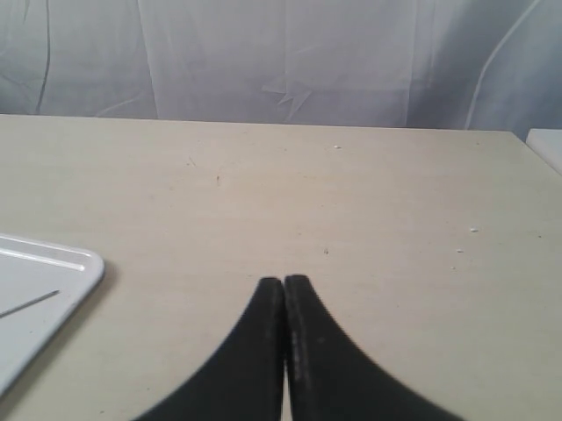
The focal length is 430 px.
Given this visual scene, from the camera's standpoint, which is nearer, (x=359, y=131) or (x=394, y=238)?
(x=394, y=238)

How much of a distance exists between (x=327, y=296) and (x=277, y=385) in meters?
0.31

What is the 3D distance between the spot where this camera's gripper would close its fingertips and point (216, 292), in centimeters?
26.6

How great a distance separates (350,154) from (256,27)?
29.6cm

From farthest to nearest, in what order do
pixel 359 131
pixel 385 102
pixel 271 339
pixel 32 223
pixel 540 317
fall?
pixel 385 102 > pixel 359 131 > pixel 32 223 > pixel 540 317 > pixel 271 339

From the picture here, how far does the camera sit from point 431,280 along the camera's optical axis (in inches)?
15.65

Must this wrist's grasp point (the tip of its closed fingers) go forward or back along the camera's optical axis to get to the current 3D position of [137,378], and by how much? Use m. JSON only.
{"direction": "forward", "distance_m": 0.182}

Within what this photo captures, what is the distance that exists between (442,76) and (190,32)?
0.45 meters

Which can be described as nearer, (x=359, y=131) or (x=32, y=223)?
(x=32, y=223)

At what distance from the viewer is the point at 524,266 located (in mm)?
419

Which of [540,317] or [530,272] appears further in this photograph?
[530,272]

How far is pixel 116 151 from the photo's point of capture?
1.965 ft

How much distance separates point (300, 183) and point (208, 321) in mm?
238

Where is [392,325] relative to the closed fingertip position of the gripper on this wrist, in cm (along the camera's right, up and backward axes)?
(8.9, -7.4, -23.0)

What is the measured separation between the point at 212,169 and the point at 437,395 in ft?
1.21

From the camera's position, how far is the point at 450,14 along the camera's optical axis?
0.72 metres

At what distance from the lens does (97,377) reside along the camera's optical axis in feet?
0.99

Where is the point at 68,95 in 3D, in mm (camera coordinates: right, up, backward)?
(-402, 185, -828)

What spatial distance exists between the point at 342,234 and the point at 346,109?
1.383ft

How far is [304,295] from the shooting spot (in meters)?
0.10

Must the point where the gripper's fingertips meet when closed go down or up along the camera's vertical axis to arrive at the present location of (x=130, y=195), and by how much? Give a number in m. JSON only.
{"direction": "up", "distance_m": 0.031}

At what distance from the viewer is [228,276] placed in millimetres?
392

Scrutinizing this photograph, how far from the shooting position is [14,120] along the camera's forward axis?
67.5 cm

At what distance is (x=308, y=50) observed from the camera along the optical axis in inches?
29.85

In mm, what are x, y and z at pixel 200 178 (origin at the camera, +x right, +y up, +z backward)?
(-100, 18, -543)

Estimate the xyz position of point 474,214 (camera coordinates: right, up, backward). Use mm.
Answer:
(221, -25, -494)

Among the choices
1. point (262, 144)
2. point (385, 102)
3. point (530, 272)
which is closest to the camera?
point (530, 272)
